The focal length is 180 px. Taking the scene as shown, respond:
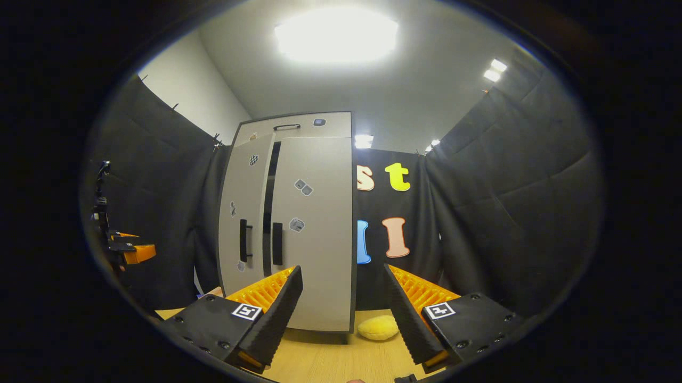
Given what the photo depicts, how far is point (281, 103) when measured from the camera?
202.9cm

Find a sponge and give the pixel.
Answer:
(378,327)

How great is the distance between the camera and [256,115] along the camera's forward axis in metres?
2.247

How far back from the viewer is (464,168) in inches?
31.80

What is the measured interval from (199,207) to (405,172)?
65.64 inches

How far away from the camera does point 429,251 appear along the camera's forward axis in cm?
98.8

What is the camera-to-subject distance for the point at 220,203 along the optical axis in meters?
0.548

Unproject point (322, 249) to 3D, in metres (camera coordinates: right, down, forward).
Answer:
(-0.054, 0.172, 0.448)

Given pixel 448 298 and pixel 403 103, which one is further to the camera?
pixel 403 103

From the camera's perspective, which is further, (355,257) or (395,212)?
(395,212)

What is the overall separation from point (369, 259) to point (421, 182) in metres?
0.780

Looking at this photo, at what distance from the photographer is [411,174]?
49.44 inches

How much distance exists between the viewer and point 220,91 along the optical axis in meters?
1.420

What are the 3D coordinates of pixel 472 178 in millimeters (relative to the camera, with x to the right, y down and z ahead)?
(735, -106, 739)

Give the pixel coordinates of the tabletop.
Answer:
(330, 362)

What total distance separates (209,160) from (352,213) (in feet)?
4.641

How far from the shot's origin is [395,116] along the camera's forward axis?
2.154 m

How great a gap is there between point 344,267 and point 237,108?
2.755 metres

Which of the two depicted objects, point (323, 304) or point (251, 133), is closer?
point (323, 304)
